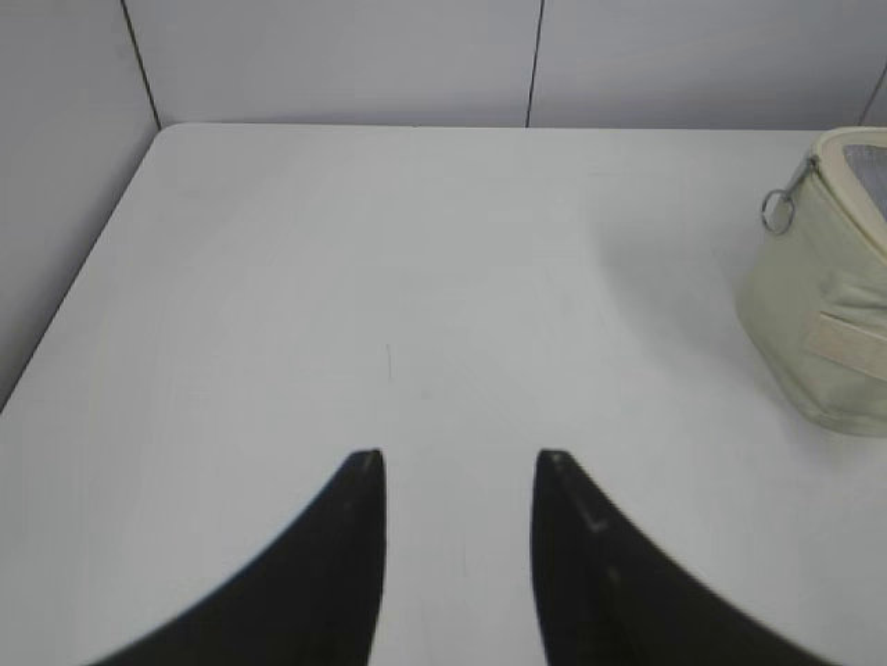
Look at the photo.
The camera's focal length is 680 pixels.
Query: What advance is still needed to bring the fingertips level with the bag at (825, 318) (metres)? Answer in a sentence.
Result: The forward offset of the bag at (825, 318) from the gripper's fingertips along the gripper's axis is 0.231 m.
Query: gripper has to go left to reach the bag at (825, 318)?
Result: No.
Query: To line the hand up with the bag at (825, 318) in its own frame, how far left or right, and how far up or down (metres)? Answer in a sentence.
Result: It's 0.191 m to the right and 0.054 m down in the gripper's frame.
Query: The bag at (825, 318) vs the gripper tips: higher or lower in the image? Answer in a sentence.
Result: The bag at (825, 318) is higher in the image.
